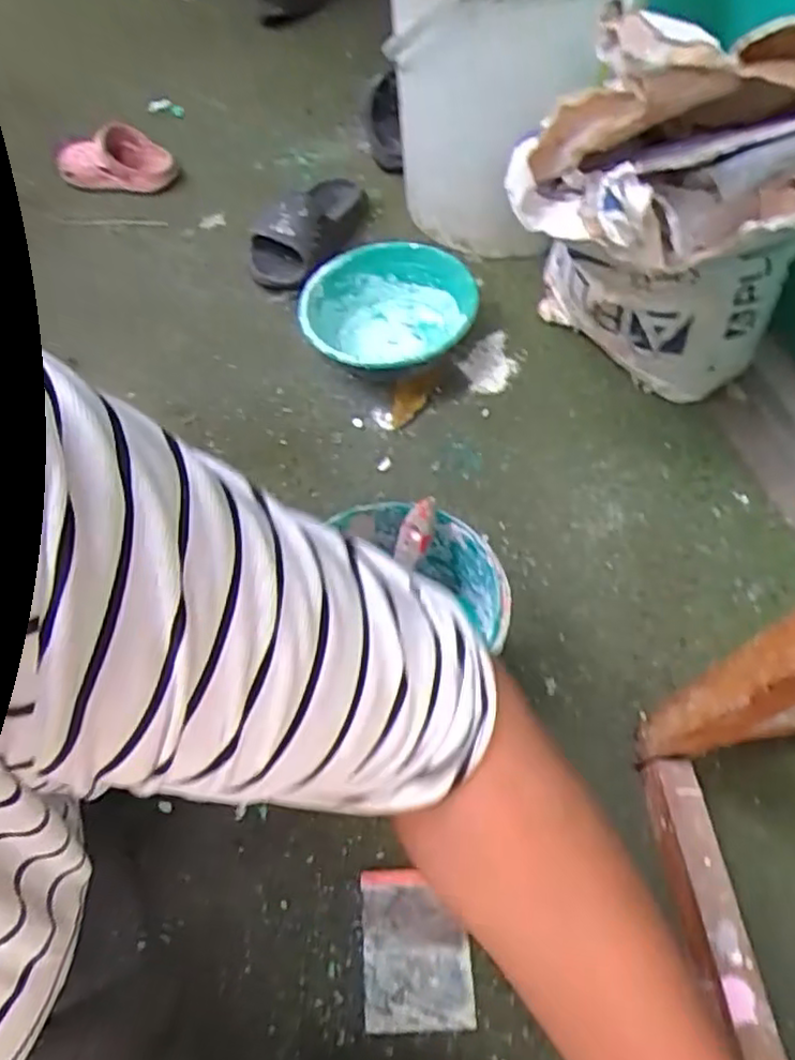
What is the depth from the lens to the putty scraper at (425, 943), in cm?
53.3
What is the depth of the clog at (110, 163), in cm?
114.6
